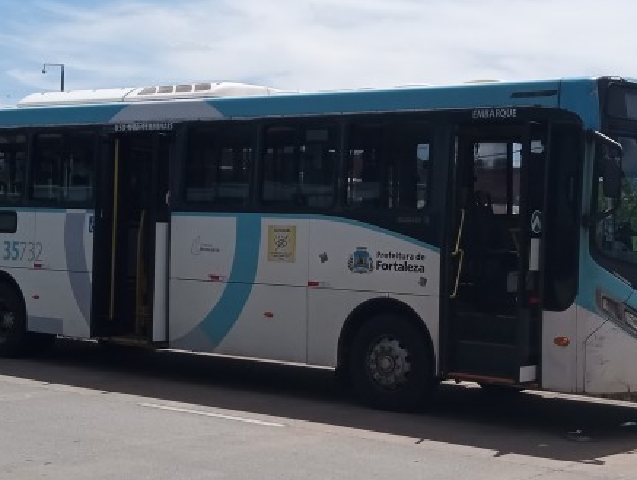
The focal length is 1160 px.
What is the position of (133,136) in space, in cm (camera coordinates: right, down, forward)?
(-232, -130, 1450)

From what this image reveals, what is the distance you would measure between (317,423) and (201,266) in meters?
2.93

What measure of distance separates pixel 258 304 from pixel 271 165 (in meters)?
1.57

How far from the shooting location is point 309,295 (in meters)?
12.7

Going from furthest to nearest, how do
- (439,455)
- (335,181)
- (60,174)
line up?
(60,174) > (335,181) > (439,455)

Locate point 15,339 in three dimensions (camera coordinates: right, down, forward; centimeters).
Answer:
(-413, 135, 1569)

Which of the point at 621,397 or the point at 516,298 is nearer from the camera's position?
the point at 516,298

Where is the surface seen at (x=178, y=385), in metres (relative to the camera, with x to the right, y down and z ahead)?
(-1.69, 1.76, 14.00)

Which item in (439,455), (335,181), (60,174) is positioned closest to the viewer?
(439,455)

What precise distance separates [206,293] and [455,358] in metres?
3.38

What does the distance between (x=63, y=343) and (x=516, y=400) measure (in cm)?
793

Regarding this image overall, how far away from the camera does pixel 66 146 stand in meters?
15.0

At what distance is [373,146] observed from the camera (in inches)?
483

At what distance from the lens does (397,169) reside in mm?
12098

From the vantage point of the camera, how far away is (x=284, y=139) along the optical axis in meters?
13.0

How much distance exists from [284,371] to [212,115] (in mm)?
3864

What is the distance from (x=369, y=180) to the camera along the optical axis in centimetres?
1228

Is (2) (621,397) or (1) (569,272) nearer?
(1) (569,272)

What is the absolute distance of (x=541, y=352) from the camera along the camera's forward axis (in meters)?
11.2

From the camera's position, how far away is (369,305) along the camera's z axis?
485 inches

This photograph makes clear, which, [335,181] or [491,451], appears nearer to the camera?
[491,451]

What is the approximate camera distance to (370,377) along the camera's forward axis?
12.3 meters

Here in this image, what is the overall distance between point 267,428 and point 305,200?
2730 millimetres
